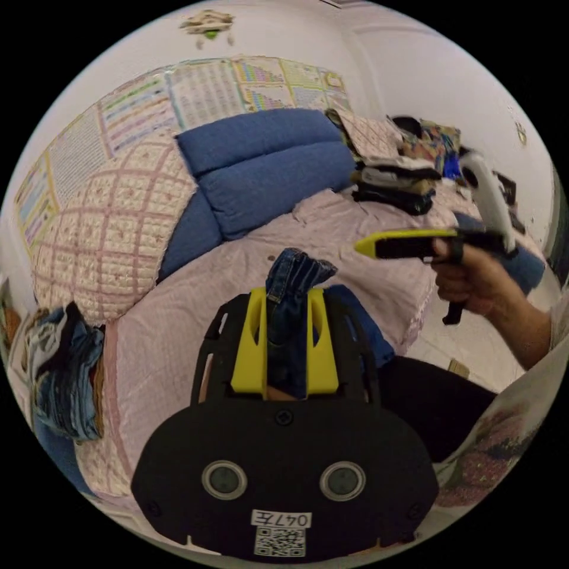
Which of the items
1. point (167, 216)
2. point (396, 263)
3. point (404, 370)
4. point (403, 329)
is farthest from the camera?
point (167, 216)

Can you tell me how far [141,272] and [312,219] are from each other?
1.071 metres

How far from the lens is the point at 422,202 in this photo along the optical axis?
74.2 cm

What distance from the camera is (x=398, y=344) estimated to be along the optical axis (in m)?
0.406

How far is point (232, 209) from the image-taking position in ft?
3.048

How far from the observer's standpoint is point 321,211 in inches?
41.50

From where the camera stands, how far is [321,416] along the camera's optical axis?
0.047 metres

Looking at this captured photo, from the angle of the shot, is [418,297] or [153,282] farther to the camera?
[153,282]

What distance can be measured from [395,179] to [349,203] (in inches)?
15.51

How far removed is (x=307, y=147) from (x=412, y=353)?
1802mm

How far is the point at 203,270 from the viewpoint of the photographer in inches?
32.44

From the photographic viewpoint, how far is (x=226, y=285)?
70.2cm

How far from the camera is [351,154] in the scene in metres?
1.289

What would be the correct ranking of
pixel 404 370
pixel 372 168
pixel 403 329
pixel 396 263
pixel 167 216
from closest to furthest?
pixel 404 370
pixel 403 329
pixel 396 263
pixel 167 216
pixel 372 168

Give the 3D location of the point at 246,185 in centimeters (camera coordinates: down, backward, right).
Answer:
(-64.9, -90.7, -25.7)

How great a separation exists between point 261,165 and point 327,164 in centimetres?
58.9

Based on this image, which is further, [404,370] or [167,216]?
[167,216]

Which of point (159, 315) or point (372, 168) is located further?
point (372, 168)

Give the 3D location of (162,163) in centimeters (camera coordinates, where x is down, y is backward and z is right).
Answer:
(-72.1, -62.0, -72.1)

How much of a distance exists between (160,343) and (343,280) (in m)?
0.766

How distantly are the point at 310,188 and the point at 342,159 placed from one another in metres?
0.549

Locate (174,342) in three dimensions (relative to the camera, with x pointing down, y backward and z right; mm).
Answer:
(206, -534, -435)

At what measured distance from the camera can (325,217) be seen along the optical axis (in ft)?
3.288
